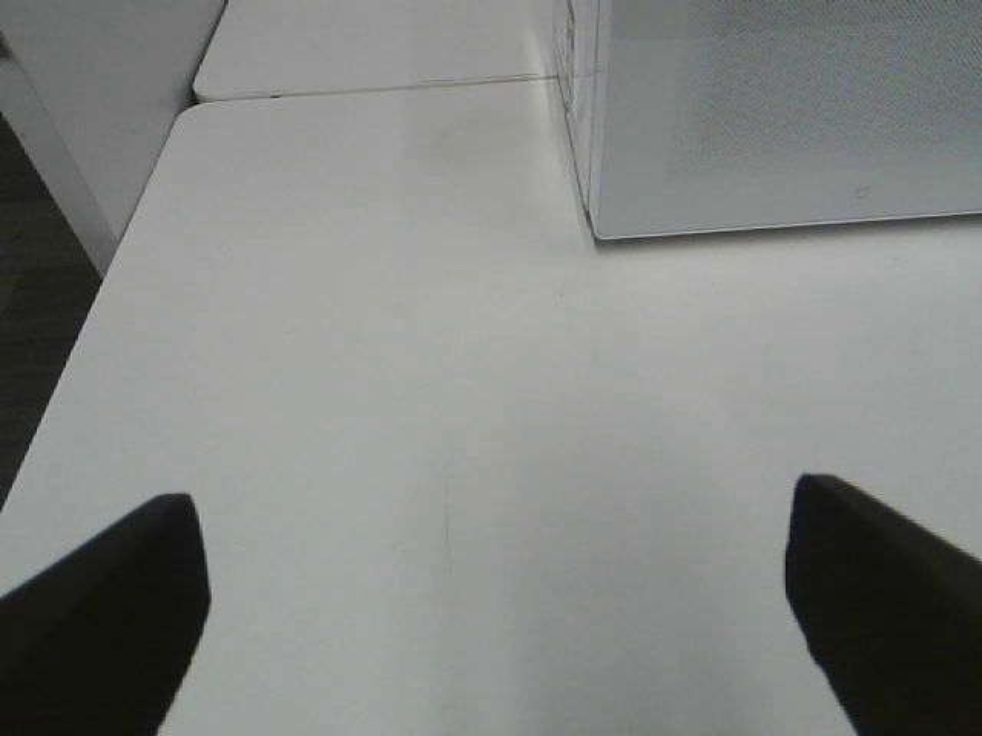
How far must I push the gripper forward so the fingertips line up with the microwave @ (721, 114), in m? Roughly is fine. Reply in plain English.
Depth-wise, along the approach, the microwave @ (721, 114) lies in front of the fingers by 0.36 meters.
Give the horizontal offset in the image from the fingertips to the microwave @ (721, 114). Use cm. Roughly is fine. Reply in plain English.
The arm's lateral step to align the jaws with the microwave @ (721, 114) is 14 centimeters right.
